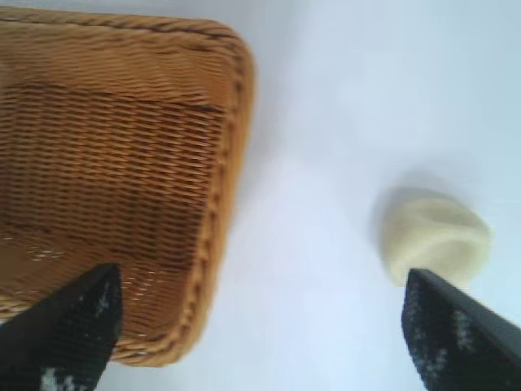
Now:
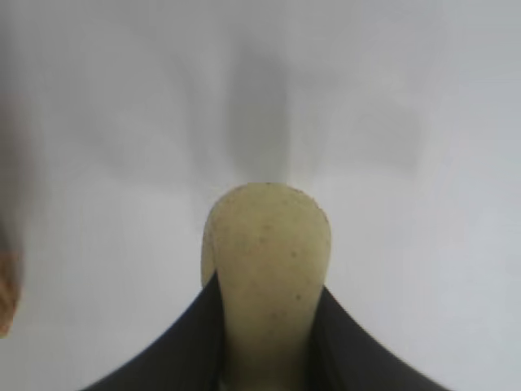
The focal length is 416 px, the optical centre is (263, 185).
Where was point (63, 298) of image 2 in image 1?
[250, 265]
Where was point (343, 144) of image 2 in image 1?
[484, 190]
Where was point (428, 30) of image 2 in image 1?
out of view
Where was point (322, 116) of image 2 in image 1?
[472, 169]
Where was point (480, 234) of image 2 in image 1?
out of view
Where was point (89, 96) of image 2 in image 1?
[318, 133]
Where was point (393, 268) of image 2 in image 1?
[505, 285]
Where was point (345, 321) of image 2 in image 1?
on the gripper
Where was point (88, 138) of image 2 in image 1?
[308, 158]
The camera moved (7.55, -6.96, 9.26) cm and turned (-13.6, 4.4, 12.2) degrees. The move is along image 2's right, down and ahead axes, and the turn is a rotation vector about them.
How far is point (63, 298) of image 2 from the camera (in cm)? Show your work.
In image 1: (250, 265)
Lens distortion: small
Without the rotation = (250, 265) rotated by (13.6, -4.4, -12.2) degrees = (225, 170)
Parallax in x = 225 - 63 = 162 px
Pixels from centre = 225 - 263 = -38 px
Depth = (focal length * move right - pixels from centre * move ahead) / parallax = (416 * 7.55 - (-38) * 9.26) / 162 = (3140.8 - (-351.88)) / 162 = 3492.68 / 162 = 21.6 cm
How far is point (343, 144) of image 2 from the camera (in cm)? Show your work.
In image 1: (484, 190)
Lens distortion: small
Without the rotation = (484, 190) rotated by (13.6, -4.4, -12.2) degrees = (438, 48)
Parallax in y = 48 - 144 = -96 px
Pixels from centre = 48 - 185 = -137 px
Depth = (focal length * move down - pixels from centre * move ahead) / parallax = (416 * (-6.96) - (-137) * 9.26) / (-96) = (-2895.36 - (-1268.62)) / (-96) = -1626.74 / (-96) = 16.9 cm
